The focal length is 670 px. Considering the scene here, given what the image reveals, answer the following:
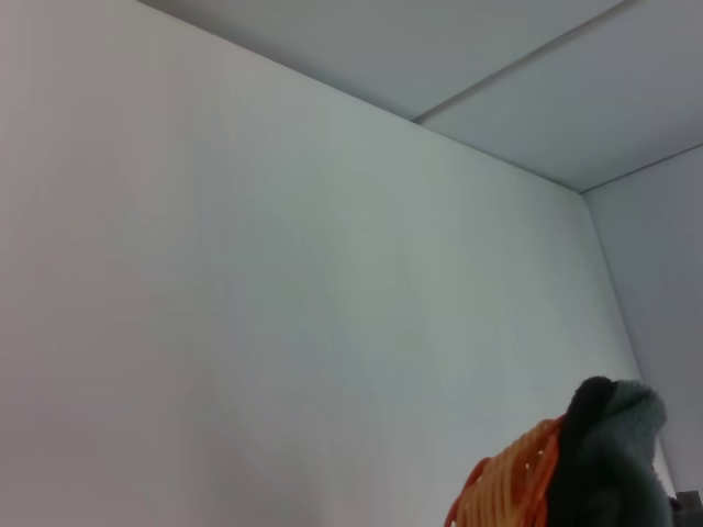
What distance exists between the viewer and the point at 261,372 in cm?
38.5

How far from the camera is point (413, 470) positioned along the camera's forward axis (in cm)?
45.2

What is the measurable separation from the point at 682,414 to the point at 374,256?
1.774ft

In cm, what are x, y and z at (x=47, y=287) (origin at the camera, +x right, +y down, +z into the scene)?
(-14.0, 0.7, 31.4)

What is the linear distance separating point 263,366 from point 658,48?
428 mm

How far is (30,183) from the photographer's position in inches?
12.68

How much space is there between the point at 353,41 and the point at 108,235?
230 millimetres

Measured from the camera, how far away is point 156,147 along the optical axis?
376 mm

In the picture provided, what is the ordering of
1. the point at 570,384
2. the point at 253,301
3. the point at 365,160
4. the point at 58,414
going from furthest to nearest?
the point at 570,384
the point at 365,160
the point at 253,301
the point at 58,414

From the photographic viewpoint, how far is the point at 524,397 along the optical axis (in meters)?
0.585

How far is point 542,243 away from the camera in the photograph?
0.712m

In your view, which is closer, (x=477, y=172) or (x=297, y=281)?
(x=297, y=281)

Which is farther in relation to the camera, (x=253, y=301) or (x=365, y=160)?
(x=365, y=160)

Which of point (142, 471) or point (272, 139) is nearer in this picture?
point (142, 471)

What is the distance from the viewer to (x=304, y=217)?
1.453ft

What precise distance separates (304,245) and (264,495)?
0.156m

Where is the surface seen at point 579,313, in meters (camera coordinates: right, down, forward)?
(0.249, 0.046, 0.735)

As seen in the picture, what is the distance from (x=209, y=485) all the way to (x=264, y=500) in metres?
0.036

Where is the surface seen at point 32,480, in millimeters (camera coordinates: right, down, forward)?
(-133, 88, 285)

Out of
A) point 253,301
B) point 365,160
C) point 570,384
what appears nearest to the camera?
point 253,301

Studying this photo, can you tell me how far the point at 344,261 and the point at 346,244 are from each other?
0.014 meters

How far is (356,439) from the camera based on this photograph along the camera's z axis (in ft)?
1.386

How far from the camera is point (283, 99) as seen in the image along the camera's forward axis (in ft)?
1.505
